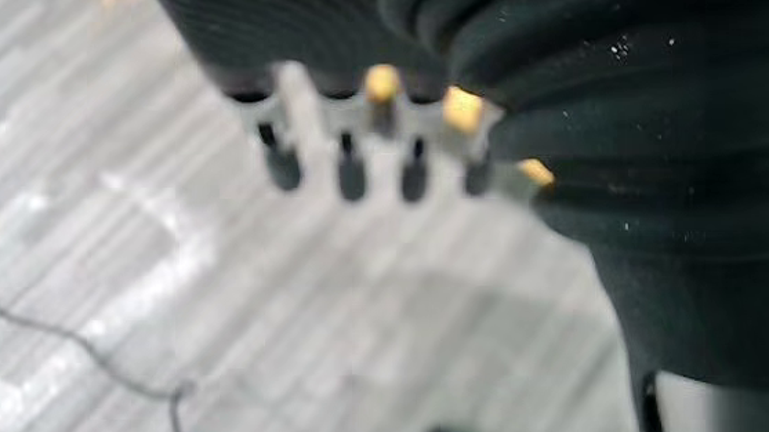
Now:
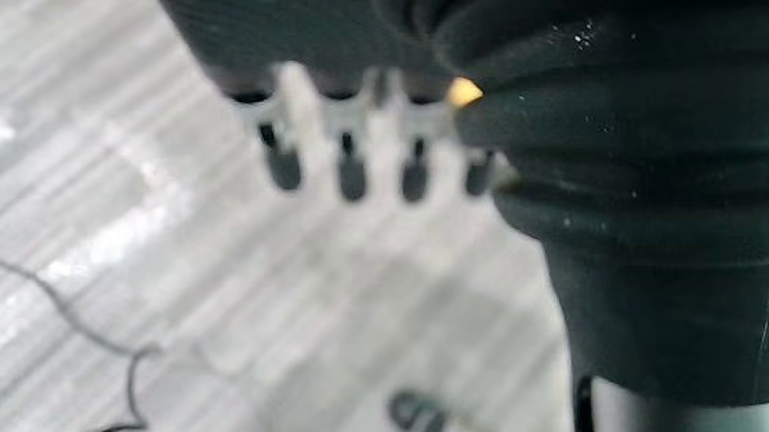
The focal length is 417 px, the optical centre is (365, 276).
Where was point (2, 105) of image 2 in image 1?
[37, 176]
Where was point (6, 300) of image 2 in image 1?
[48, 360]
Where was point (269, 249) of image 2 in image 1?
[292, 289]
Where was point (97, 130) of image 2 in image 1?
[124, 191]
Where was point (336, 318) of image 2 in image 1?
[363, 353]
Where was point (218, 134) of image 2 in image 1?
[236, 182]
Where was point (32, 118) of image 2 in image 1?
[65, 185]
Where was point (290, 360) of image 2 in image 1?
[321, 401]
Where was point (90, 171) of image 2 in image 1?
[119, 230]
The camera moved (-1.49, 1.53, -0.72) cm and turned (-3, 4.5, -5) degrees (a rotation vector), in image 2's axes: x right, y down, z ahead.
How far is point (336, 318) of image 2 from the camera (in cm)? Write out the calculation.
Same point in image 1: (363, 353)
Lens distortion: small
Without the rotation = (363, 353) rotated by (3, -4.5, 5) degrees = (325, 329)
Parallax in x = 325 − 336 = -11 px
Pixels from centre = 325 − 365 = -40 px
Depth = (focal length × move right − pixels from centre × move ahead) ÷ parallax = (417 × (-1.49) − (-40) × (-0.72)) ÷ (-11) = (-621.33 − 28.8) ÷ (-11) = -650.13 ÷ (-11) = 59.1 cm
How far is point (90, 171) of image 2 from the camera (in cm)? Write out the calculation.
Same point in image 1: (119, 230)
Lens distortion: small
Without the rotation = (119, 230) rotated by (3, -4.5, 5) degrees = (77, 181)
Parallax in x = 77 − 90 = -13 px
Pixels from centre = 77 − 365 = -288 px
Depth = (focal length × move right − pixels from centre × move ahead) ÷ parallax = (417 × (-1.49) − (-288) × (-0.72)) ÷ (-13) = (-621.33 − 207.36) ÷ (-13) = -828.69 ÷ (-13) = 63.7 cm
